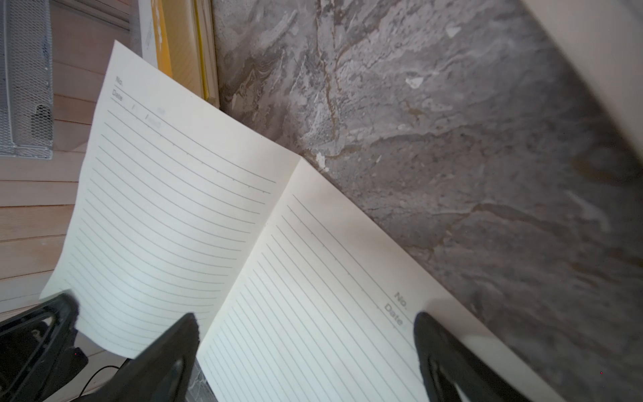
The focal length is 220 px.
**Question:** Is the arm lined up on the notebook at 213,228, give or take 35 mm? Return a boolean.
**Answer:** False

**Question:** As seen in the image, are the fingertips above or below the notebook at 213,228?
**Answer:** The fingertips appear below the notebook at 213,228 in the image.

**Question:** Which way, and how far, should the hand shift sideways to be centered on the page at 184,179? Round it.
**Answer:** From here, 8 cm to the left.

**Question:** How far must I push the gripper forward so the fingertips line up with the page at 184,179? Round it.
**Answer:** Approx. 7 cm.

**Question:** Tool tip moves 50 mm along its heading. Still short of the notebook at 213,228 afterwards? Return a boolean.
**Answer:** True

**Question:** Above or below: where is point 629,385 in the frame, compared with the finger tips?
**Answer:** In the frame, point 629,385 is below the finger tips.

